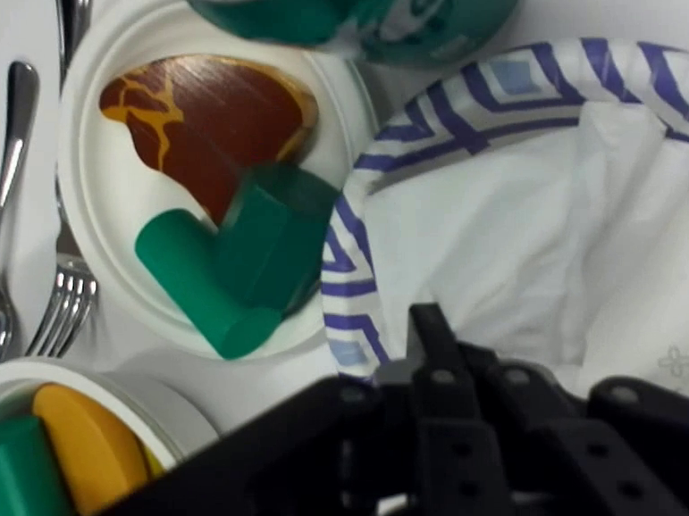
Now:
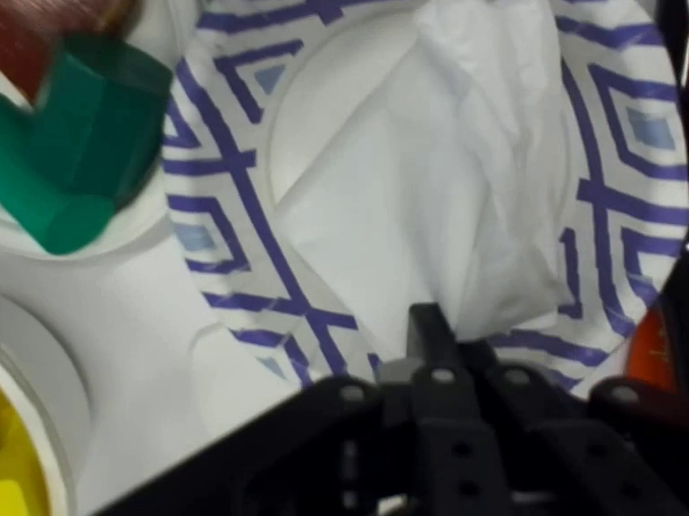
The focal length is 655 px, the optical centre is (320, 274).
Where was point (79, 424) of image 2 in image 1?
hidden
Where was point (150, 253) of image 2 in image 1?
[306, 355]
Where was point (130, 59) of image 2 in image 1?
[305, 186]
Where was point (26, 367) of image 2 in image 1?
hidden
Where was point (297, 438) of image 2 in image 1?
on the gripper
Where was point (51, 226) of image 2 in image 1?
[227, 335]
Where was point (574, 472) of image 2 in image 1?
on the gripper
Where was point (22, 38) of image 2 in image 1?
[211, 165]
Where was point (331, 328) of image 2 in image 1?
hidden
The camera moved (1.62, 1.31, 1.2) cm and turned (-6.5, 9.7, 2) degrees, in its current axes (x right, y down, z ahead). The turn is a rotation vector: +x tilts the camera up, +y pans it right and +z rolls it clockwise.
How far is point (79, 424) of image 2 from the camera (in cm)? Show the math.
Match in image 1: hidden, so can't triangulate
Depth ≈ 26.3 cm
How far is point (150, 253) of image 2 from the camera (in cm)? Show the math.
Match in image 1: (306, 355)
Lens distortion: small
With the camera's turn undone = (306, 355) rotated by (6.5, -9.7, -2) degrees = (196, 283)
Disparity in x = 196 - 150 = 46 px
Pixels from centre = 196 - 320 = -124 px
Depth = (focal length * move right - pixels from centre * move ahead) / disparity = (655 * 1.62 - (-124) * 1.2) / 46 = (1061.1 - (-148.8)) / 46 = 1209.9 / 46 = 26.3 cm
